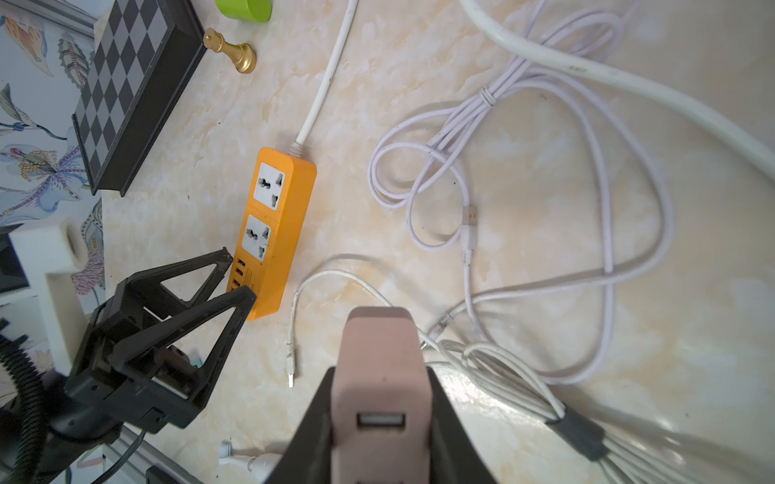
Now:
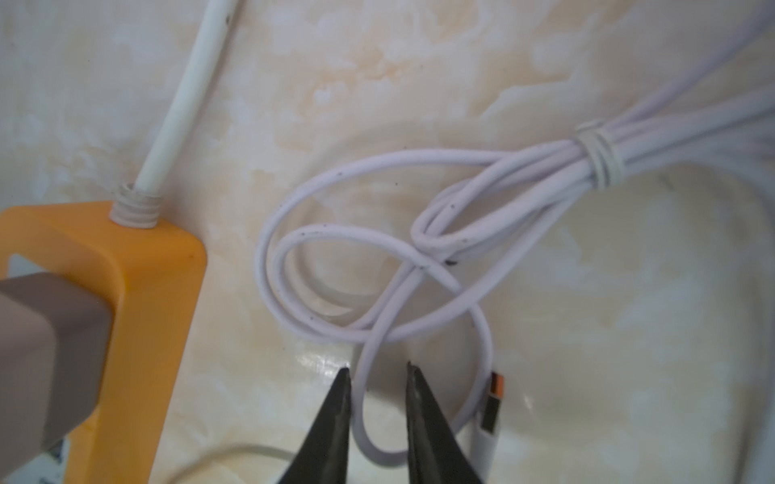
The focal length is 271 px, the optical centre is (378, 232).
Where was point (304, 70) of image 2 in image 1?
[387, 93]
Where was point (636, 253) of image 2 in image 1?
[536, 131]
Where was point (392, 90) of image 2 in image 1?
[422, 91]
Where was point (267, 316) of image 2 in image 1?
[375, 203]
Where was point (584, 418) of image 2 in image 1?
[526, 219]
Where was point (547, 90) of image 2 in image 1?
[484, 74]
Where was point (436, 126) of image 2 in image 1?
[440, 100]
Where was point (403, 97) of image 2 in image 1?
[426, 93]
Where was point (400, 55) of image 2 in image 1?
[424, 77]
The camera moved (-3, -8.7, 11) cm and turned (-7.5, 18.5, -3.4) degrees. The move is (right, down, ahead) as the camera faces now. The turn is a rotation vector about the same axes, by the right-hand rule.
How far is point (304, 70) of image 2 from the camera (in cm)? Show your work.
In image 1: (387, 93)
Lens distortion: small, but non-square pixels can throw off triangulation
Depth ≈ 9.1 cm
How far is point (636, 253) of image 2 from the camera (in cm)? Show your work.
In image 1: (536, 131)
Lens distortion: small
With the camera's turn undone = (536, 131) rotated by (7.5, -18.5, 3.4) degrees = (445, 111)
Parallax in x = 445 − 636 = -191 px
Pixels from centre = 445 − 378 = 67 px
Depth = (focal length × move right − pixels from centre × move ahead) / parallax = (271 × (-3) − 67 × 11) / (-191) = (-813 − 737) / (-191) = -1550 / (-191) = 8.1 cm
